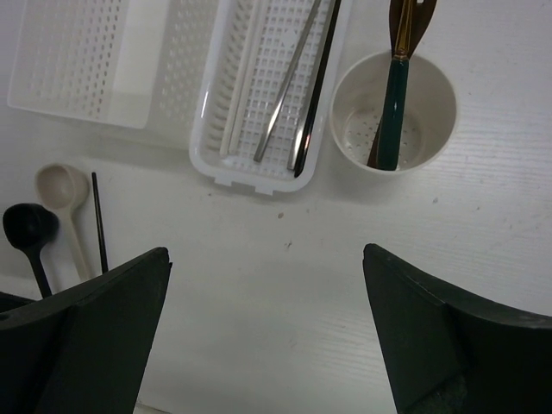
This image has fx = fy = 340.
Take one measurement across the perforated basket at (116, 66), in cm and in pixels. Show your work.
True size ≈ 13.3 cm
Edges: (19, 40), (202, 74)
Apparent size = √((202 − 19)² + (74 − 40)²) = 186 px
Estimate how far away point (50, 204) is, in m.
0.332
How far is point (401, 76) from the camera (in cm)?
20.1
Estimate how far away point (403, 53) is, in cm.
19.5
